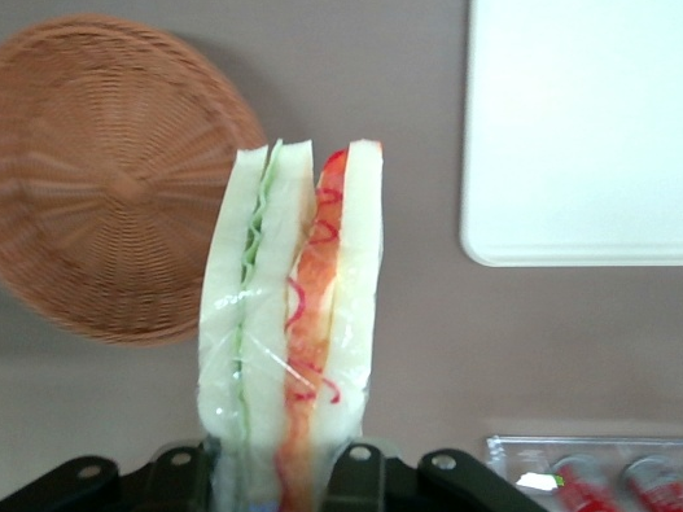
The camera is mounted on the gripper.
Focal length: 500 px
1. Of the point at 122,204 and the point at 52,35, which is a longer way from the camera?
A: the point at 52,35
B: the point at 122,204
B
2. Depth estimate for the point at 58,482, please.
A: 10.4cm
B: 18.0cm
A
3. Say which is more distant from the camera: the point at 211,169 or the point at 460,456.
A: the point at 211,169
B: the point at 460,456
A
